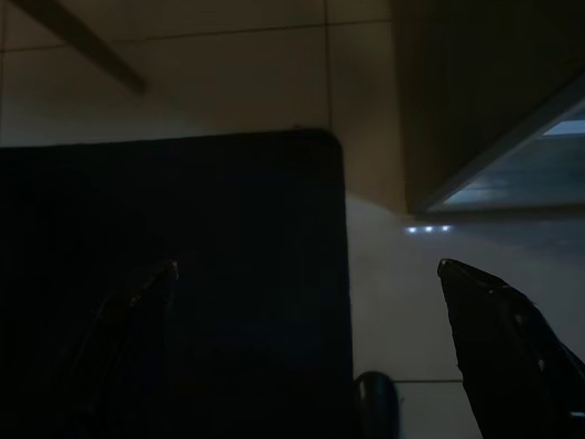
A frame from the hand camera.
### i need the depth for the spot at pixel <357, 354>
I'd say 26.4 inches.

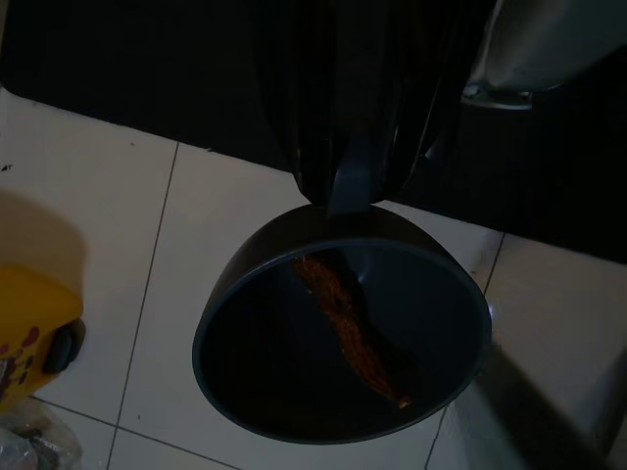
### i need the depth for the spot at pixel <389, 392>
I'd say 7.8 inches.

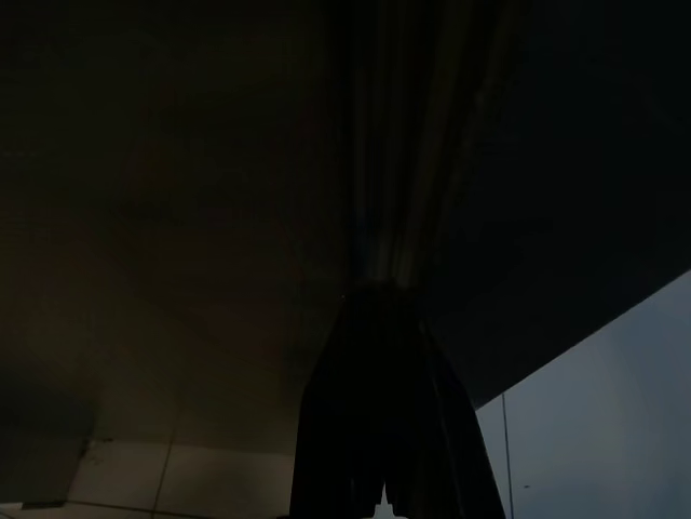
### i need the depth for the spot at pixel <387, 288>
I'd say 3.5 inches.

